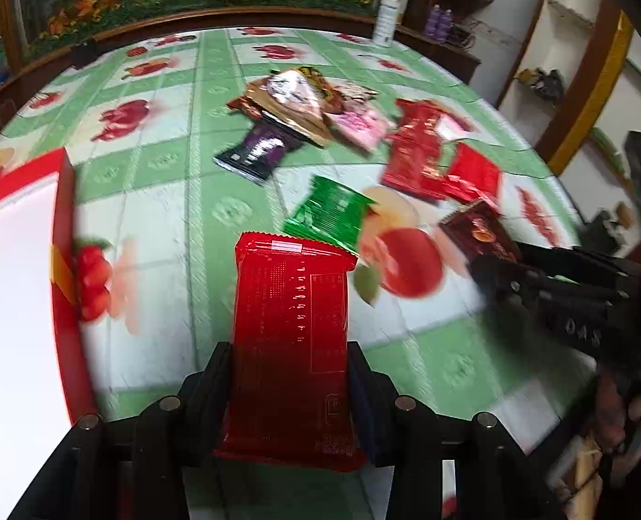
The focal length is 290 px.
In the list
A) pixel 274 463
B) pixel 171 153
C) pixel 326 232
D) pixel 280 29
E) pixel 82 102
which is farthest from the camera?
pixel 280 29

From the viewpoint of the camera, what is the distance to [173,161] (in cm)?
18.3

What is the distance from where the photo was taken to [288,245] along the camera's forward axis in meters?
0.135

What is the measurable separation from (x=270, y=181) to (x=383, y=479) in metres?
0.186

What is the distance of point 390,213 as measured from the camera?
7.46 inches

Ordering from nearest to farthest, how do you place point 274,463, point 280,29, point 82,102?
point 274,463 < point 82,102 < point 280,29

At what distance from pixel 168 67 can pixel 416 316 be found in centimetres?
43.3

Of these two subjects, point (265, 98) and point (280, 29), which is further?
point (280, 29)

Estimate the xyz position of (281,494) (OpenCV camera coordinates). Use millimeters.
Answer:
(-13, 97, 88)

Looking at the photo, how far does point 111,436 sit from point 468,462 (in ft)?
0.330

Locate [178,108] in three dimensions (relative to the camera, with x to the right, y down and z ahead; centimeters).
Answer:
(-13.5, -15.3, 22.9)

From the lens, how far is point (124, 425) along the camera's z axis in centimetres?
5.8

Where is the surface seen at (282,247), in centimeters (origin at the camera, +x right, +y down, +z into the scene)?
(-1.8, -0.6, 13.4)

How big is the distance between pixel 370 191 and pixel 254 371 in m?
0.147

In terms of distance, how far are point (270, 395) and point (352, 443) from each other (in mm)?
36

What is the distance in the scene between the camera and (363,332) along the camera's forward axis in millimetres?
139

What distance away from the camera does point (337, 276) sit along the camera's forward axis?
0.131m

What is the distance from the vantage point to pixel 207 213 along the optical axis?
0.161m

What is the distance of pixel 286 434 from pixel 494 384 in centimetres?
12.6

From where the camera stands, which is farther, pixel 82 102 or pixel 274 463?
pixel 82 102

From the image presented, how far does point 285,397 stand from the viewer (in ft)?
0.314

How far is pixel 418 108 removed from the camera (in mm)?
243

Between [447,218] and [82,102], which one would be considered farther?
[82,102]
